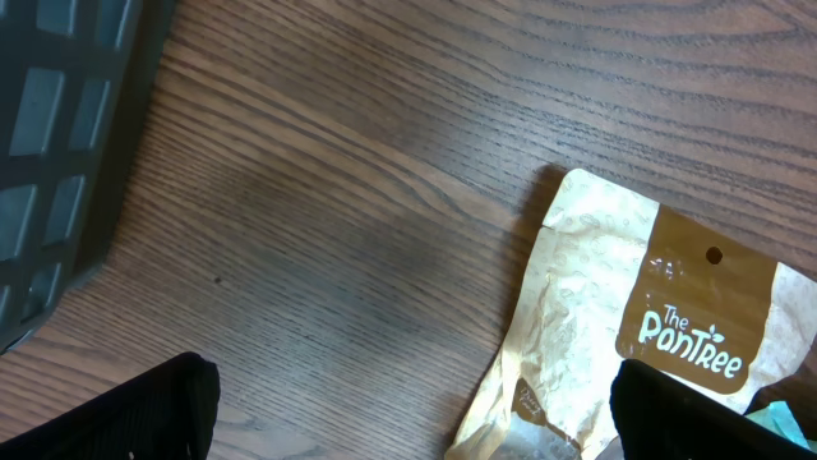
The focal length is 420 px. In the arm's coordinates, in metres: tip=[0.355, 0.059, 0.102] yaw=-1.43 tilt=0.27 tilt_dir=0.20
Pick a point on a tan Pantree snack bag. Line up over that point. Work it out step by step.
Tan Pantree snack bag: at (647, 289)
Where the gripper would land: (412, 257)
Offset right in the picture ≈ 0.098 m
Offset up in the picture ≈ -0.004 m
Picture right, in the arm's axes = (cos(yaw), sin(yaw)) = (cos(-1.43), sin(-1.43)) = (0.140, -0.990)
Picture up, in the arm's axes = (-sin(yaw), cos(yaw)) = (0.990, 0.140)
Move = offset right × picture right + offset up × picture up = 0.098 × (0.140, -0.990) + (-0.004) × (0.990, 0.140) = (0.010, -0.098) m
Target = tip + move = (0.355, 0.059) + (0.010, -0.098) = (0.365, -0.039) m
Distance to move = √(0.010² + (-0.098)²) = 0.099 m
Already lined up (within 0.02 m)? 0.099 ≥ 0.02, so no
